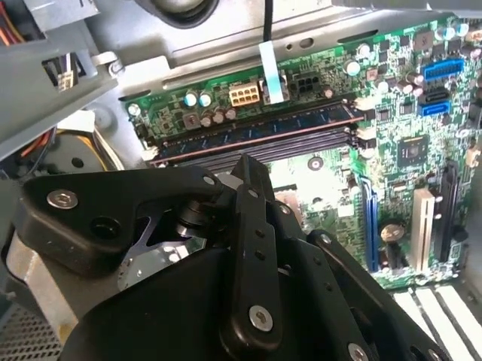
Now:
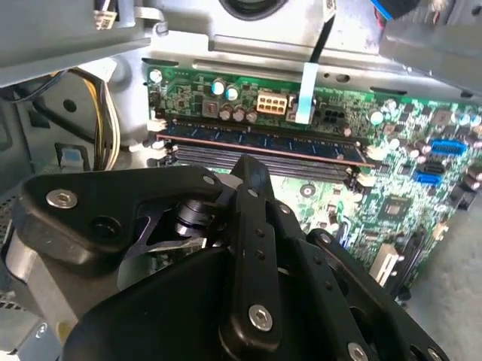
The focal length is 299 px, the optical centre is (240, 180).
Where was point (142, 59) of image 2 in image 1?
[119, 99]
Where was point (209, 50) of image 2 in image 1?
[171, 67]
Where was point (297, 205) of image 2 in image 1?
[310, 181]
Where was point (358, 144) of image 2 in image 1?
[345, 100]
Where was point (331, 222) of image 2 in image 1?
[351, 187]
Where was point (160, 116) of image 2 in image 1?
[151, 144]
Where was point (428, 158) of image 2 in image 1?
[426, 87]
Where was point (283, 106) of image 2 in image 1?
[256, 93]
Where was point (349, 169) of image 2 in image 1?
[346, 129]
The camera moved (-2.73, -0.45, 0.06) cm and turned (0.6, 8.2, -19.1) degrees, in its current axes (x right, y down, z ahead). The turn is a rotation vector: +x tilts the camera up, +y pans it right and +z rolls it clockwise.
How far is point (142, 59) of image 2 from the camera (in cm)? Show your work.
Same point in image 1: (119, 99)
Lens distortion: small
Without the rotation = (119, 99) rotated by (-0.6, -8.2, 19.1) degrees = (103, 53)
Shift in x = 103 - 142 = -39 px
Pixels from centre = 103 - 240 = -137 px
Depth = (focal length * move right - pixels from centre * move ahead) / shift = (299 * (-2.73) - (-137) * 0.06) / (-39) = (-816.27 - (-8.22)) / (-39) = -808.05 / (-39) = 20.7 cm
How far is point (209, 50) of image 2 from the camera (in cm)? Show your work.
Same point in image 1: (171, 67)
Lens distortion: small
Without the rotation = (171, 67) rotated by (-0.6, -8.2, 19.1) degrees = (168, 43)
Shift in x = 168 - 209 = -41 px
Pixels from centre = 168 - 240 = -72 px
Depth = (focal length * move right - pixels from centre * move ahead) / shift = (299 * (-2.73) - (-72) * 0.06) / (-41) = (-816.27 - (-4.32)) / (-41) = -811.95 / (-41) = 19.8 cm
